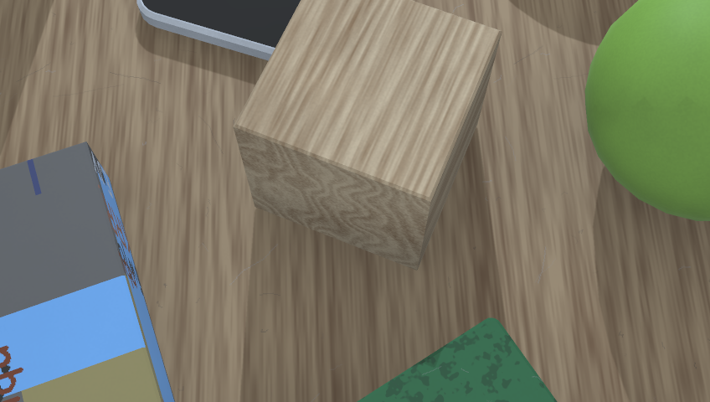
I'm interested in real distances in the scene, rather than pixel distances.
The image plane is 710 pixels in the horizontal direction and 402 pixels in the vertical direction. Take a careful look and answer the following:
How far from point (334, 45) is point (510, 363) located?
100 mm

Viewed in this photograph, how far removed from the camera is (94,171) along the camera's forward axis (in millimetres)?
265

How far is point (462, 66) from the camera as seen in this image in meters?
0.25

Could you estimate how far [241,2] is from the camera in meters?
0.31

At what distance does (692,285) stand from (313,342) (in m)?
0.12

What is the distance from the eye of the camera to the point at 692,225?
0.948 ft

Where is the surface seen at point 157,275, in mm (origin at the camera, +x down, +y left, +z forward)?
(24, 63, 282)

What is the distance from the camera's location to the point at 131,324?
24.5 cm

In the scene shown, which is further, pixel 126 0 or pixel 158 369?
pixel 126 0

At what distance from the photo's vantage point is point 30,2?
1.063 feet

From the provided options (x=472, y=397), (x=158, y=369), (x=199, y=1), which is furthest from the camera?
(x=199, y=1)

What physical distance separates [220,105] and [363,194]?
8.5 centimetres

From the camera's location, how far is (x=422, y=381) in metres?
0.23

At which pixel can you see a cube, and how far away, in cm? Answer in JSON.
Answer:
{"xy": [366, 120], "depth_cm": 24.0}

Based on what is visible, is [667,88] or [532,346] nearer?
[667,88]

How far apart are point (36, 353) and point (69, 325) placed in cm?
1.1

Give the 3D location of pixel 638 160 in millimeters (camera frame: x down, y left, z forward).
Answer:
(-12, -81, 253)

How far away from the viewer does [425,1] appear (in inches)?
12.76
